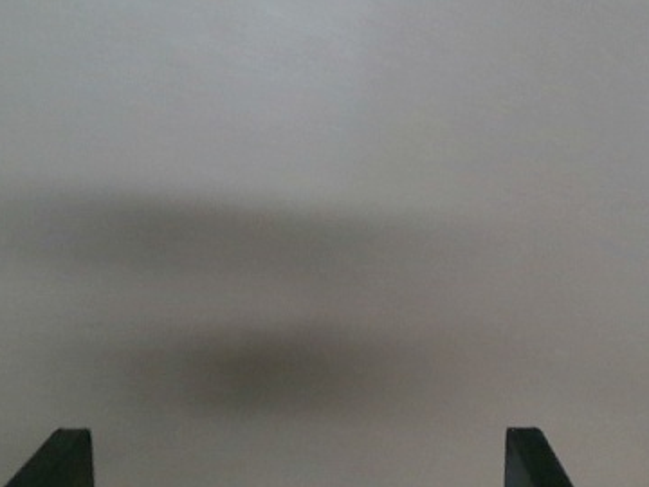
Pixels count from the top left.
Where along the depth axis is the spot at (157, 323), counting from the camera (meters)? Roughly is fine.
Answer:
0.32
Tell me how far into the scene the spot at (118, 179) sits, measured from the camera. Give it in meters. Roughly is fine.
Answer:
0.31
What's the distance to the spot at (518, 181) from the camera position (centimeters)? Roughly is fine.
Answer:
33
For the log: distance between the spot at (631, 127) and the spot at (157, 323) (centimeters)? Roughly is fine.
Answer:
24
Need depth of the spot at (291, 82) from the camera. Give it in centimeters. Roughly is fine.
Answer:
31
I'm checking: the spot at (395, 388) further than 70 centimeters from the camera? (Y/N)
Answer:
N.
